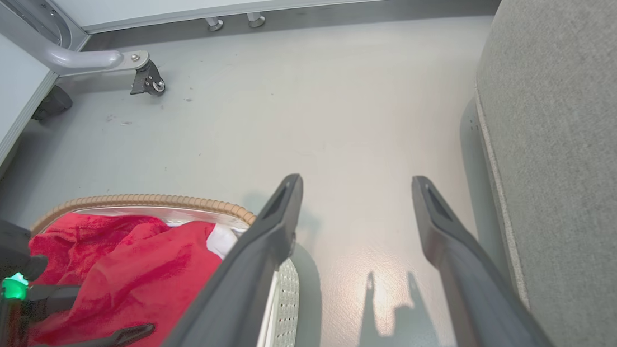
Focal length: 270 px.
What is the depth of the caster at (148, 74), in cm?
53.2
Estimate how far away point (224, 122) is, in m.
0.50
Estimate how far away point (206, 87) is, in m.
0.55
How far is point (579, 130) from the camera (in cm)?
15.3
